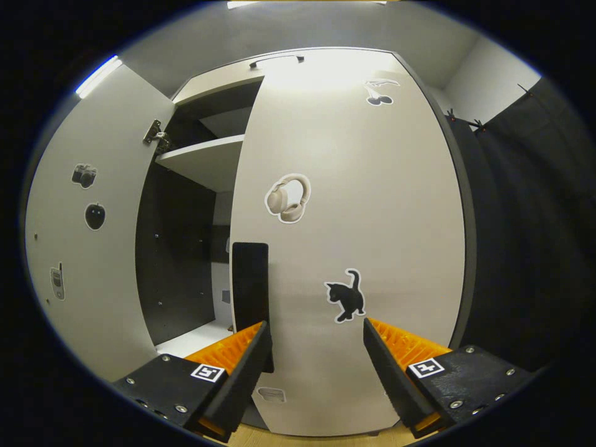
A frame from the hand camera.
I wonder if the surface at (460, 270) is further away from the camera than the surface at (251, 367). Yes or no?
Yes
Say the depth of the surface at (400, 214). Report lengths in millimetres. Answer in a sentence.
It's roughly 177 mm from the lens.
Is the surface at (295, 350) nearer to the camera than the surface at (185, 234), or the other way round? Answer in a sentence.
That would be the surface at (295, 350).
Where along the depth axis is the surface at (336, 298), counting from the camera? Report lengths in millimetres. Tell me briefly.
About 174 mm.
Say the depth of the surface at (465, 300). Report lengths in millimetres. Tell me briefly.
Depth: 145 mm.
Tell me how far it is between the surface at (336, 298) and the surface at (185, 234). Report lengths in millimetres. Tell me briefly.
Best guess: 430 mm.
